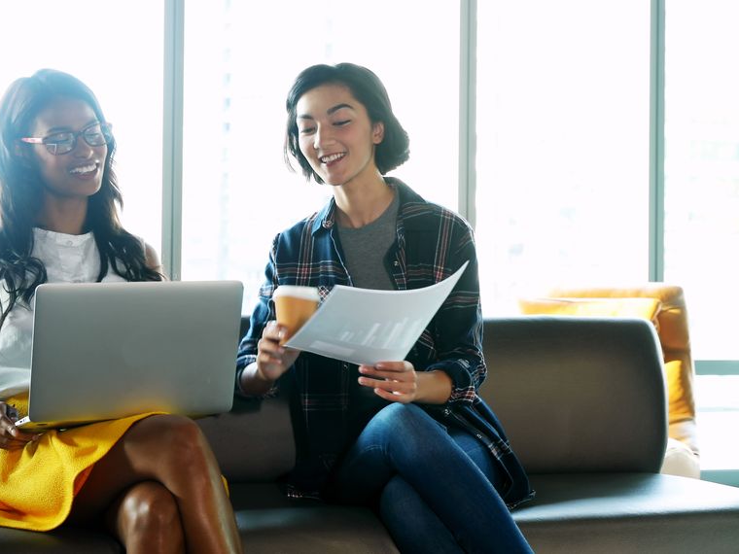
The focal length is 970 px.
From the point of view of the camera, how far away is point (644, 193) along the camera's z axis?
166 inches

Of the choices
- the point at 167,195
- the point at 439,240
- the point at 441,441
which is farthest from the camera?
the point at 167,195

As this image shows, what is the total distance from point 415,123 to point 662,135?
1.08 metres

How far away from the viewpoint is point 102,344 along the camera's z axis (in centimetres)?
146

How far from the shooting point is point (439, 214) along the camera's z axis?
2005 millimetres

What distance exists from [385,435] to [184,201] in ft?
7.71

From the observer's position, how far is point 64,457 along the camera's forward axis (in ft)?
5.10

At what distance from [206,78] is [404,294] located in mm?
2652

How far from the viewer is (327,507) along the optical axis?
5.99 feet

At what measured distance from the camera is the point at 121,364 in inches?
58.9

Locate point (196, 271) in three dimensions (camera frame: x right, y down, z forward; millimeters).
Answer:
(-678, -21, 3869)

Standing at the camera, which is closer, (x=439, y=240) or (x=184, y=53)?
(x=439, y=240)

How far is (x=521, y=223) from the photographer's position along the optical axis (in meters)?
4.21

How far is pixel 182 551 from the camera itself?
146cm

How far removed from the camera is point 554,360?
225 centimetres

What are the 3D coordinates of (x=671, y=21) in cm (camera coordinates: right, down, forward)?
(131, -111, 418)

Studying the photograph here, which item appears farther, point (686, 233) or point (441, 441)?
point (686, 233)

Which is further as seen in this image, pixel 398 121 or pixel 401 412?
pixel 398 121

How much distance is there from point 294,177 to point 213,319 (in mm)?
2507

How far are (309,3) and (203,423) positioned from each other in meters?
2.46

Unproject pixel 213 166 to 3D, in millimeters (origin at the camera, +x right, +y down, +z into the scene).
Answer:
(-617, -437, 3895)

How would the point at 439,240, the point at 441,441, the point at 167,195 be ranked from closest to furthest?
1. the point at 441,441
2. the point at 439,240
3. the point at 167,195

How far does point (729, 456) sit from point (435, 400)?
2.54 m
